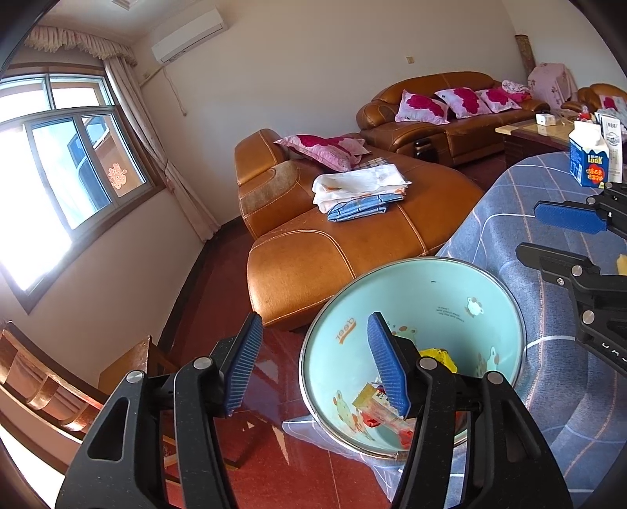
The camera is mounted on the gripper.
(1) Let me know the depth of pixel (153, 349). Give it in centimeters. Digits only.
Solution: 65.8
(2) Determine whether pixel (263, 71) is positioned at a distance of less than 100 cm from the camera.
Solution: No
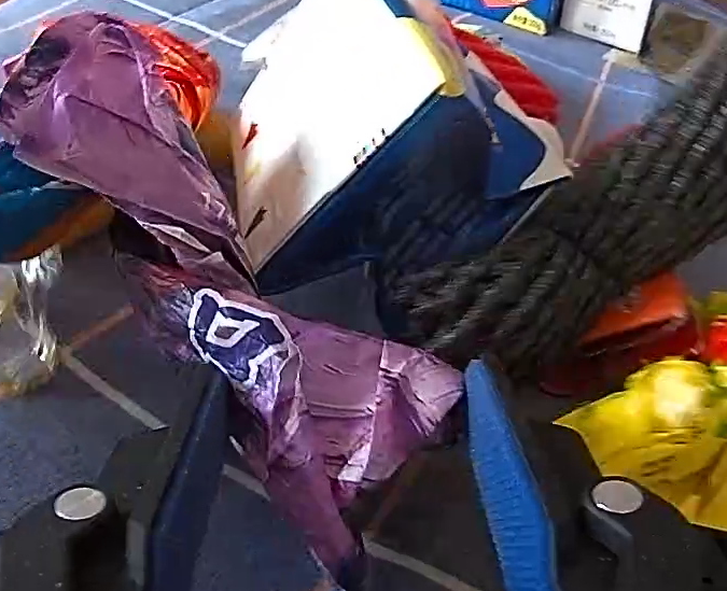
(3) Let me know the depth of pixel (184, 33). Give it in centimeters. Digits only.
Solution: 30.3
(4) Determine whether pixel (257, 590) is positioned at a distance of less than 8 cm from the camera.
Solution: No
